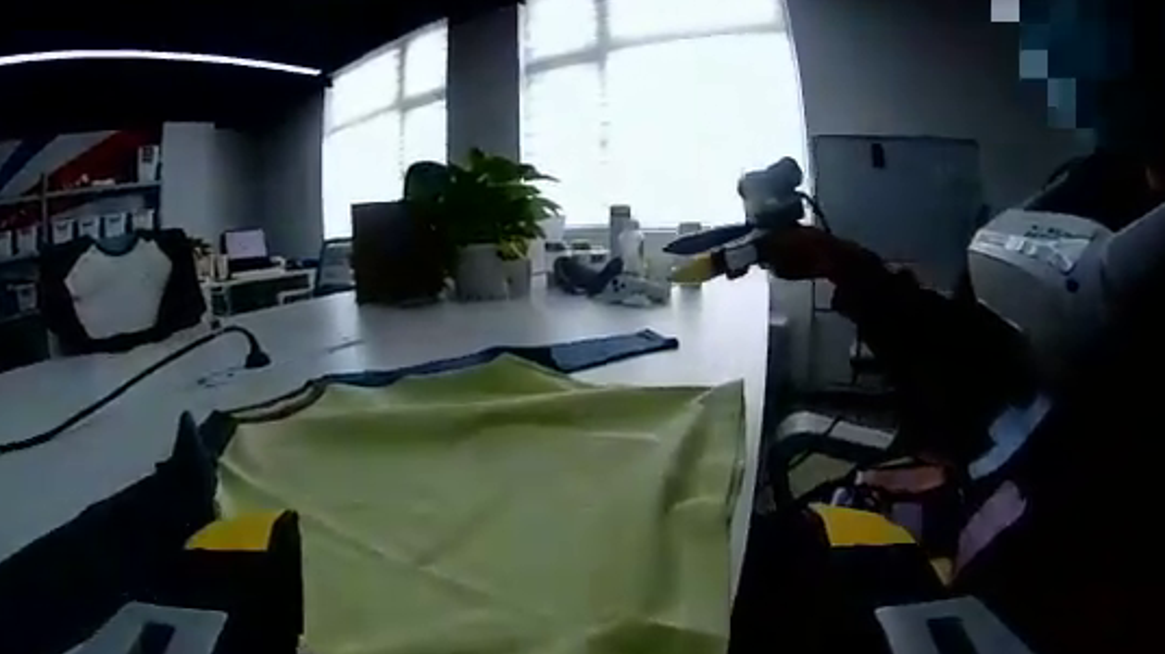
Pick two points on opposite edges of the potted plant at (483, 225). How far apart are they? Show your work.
True span: about 32.2 cm
Edge pixels: (437, 238), (557, 207)
Apparent span = sqrt((557 - 437)^2 + (238 - 207)^2) = 124 px
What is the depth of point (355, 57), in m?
3.47
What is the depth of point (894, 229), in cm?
164.4
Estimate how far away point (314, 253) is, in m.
4.17
